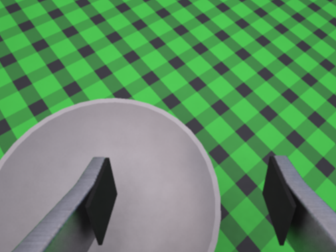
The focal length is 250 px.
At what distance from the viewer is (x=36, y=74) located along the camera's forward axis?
19.9 cm

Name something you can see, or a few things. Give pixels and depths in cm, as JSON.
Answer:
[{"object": "bowl", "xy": [147, 180], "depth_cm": 16.3}]

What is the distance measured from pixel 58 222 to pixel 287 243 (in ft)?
0.443

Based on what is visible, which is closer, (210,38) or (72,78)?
(72,78)

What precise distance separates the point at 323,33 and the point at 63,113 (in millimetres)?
243

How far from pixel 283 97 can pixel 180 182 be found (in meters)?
0.113

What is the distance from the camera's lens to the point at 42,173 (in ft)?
0.508

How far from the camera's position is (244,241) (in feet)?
0.502

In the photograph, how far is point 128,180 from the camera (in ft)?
0.533

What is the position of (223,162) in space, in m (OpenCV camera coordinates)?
(0.039, 0.025, 0.173)

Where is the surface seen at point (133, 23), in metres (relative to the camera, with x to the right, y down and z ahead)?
(-0.032, -0.094, 0.226)

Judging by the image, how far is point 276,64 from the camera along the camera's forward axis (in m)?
0.212

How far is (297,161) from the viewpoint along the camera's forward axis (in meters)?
0.175

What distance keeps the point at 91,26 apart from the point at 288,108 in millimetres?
184

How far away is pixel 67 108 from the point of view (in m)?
0.155

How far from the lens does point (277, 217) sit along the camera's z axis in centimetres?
9.9
